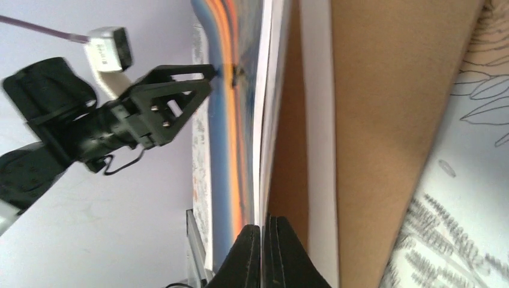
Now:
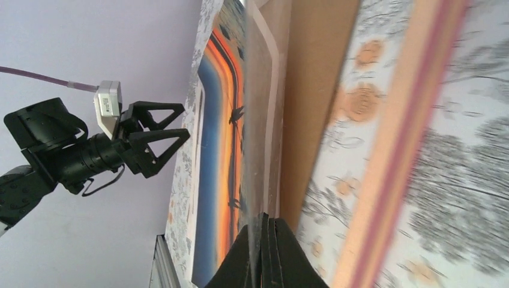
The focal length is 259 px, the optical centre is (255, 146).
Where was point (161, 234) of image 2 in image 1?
[190, 209]
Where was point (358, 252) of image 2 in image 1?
out of view
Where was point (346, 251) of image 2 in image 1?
out of view
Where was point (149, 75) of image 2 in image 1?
[142, 22]
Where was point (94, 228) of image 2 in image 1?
[117, 210]
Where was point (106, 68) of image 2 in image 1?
[84, 18]
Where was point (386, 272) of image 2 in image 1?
out of view
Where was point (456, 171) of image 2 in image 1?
out of view
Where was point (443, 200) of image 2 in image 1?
out of view
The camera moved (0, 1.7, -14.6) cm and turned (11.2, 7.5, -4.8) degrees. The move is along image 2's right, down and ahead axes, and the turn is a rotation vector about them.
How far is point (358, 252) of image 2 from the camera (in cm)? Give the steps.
In image 1: out of view, so can't triangulate
Depth ~ 19.2 cm
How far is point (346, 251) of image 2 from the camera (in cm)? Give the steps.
In image 1: out of view, so can't triangulate
Depth ~ 20.1 cm
